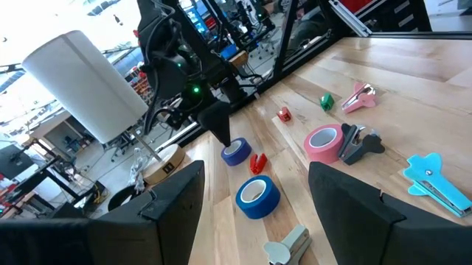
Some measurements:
measured fingertip distance to the pink staple remover (cm): 33.9
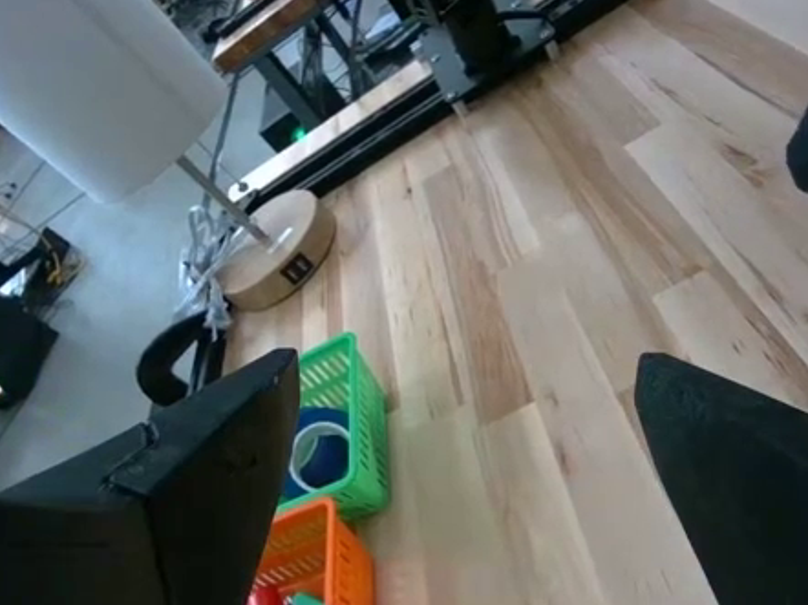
measured fingertip distance to the blue tape roll at x=317, y=467 (cm): 30.0
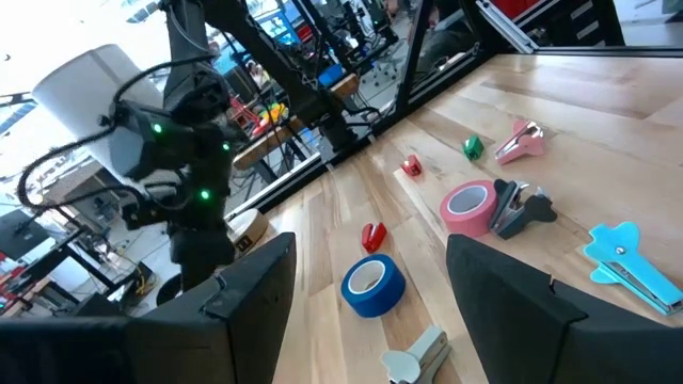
measured fingertip distance to the pink staple remover (cm): 33.8
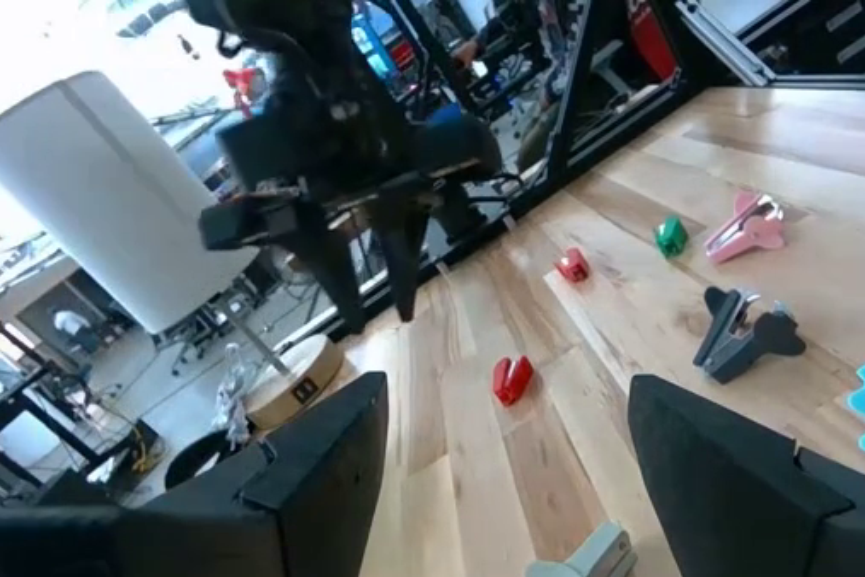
measured fingertip distance to the pink staple remover (cm): 33.9
